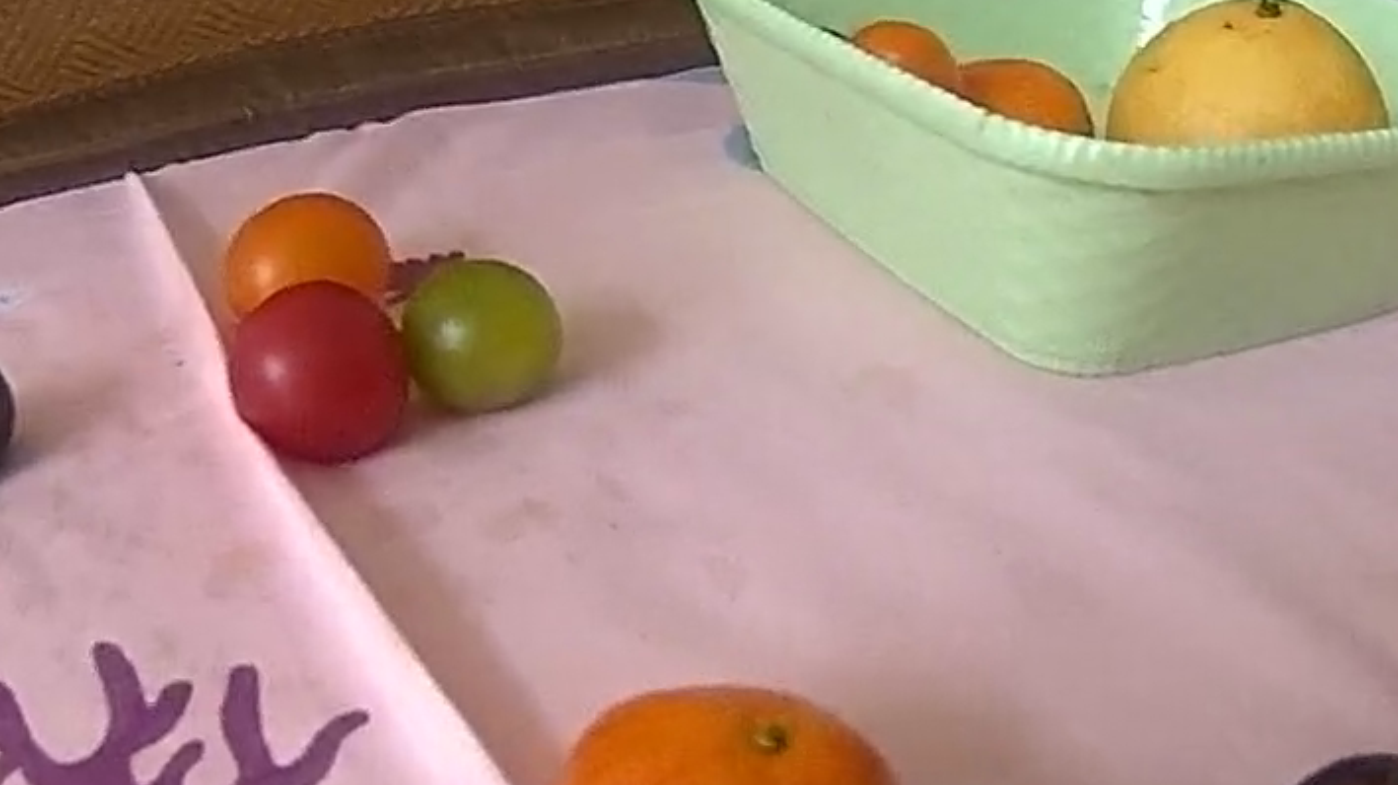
Distance of the red tomato at x=320, y=383 from the lens? No need to be exact. Answer: 23 cm
Distance of the orange tomato at x=286, y=241 from the lens? No need to be exact. Answer: 26 cm
Test: the red tomato at x=320, y=383 width greater than 5.4 cm? Answer: no
